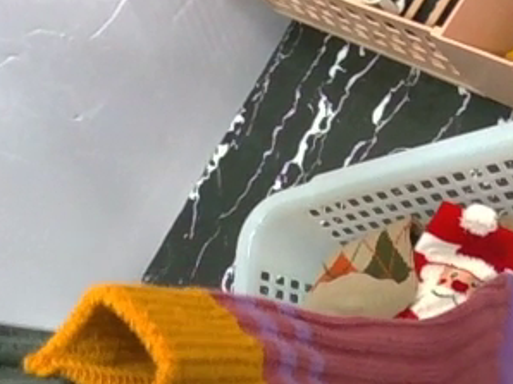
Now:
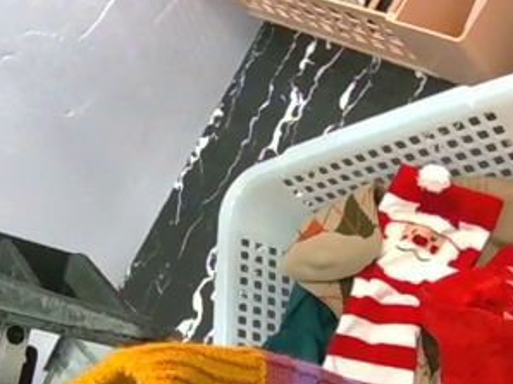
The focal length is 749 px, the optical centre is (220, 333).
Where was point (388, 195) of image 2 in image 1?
[426, 234]
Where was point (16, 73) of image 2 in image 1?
[21, 75]
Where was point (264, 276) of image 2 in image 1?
hidden
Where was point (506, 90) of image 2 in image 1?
out of view
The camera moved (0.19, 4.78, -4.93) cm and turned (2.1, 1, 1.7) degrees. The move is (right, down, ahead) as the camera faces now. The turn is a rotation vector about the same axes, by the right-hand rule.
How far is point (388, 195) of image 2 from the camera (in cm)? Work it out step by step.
Match in image 1: (426, 234)
Lens distortion: small
Without the rotation = (426, 234) rotated by (-2.1, -1, -1.7) degrees = (409, 256)
Shift in y = 256 - 195 = 61 px
Pixels from centre = 256 - 333 = -77 px
Depth = (focal length × move down - pixels from centre × move ahead) / shift = (749 × 4.78 - (-77) × (-4.93)) / 61 = (3580.22 - 379.61) / 61 = 3200.61 / 61 = 52.5 cm
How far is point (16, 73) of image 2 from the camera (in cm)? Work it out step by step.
Match in image 1: (21, 75)
Lens distortion: small
Without the rotation = (21, 75) rotated by (-2.1, -1, -1.7) degrees = (2, 110)
Shift in y = 110 - 73 = 37 px
Pixels from centre = 110 - 333 = -223 px
Depth = (focal length × move down - pixels from centre × move ahead) / shift = (749 × 4.78 - (-223) × (-4.93)) / 37 = (3580.22 - 1099.39) / 37 = 2480.83 / 37 = 67.0 cm
